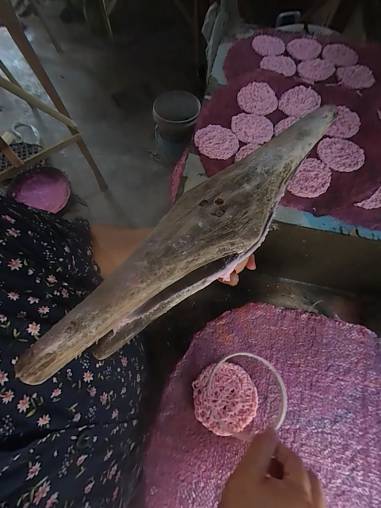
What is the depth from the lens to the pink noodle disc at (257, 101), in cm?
44.1
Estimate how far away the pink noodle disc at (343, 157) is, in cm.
37.8
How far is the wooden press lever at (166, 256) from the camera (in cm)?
16.5
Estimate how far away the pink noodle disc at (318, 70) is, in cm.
48.1
